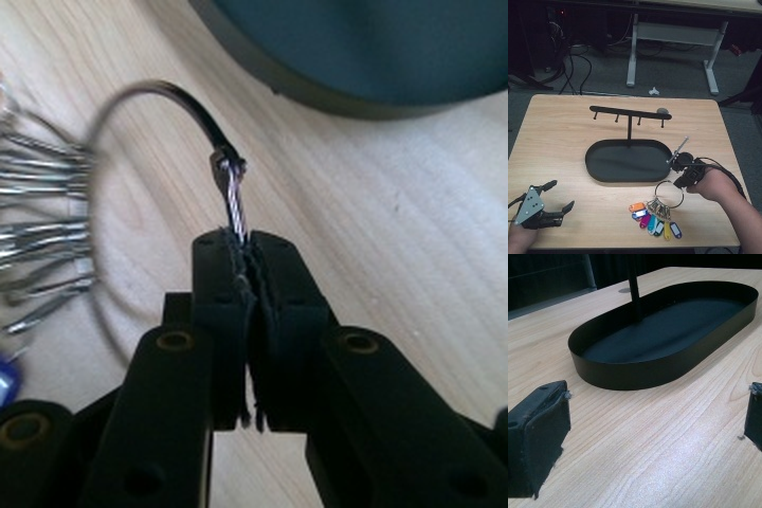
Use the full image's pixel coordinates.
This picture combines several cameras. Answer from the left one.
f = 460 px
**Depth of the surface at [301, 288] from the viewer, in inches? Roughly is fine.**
roughly 3 inches

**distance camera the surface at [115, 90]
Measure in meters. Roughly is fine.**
roughly 0.16 meters

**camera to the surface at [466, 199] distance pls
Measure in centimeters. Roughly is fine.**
roughly 18 centimeters

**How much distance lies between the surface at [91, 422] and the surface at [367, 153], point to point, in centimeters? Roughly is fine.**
roughly 14 centimeters

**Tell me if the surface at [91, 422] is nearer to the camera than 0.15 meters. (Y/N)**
Y

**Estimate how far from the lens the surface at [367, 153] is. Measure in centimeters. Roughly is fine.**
roughly 17 centimeters

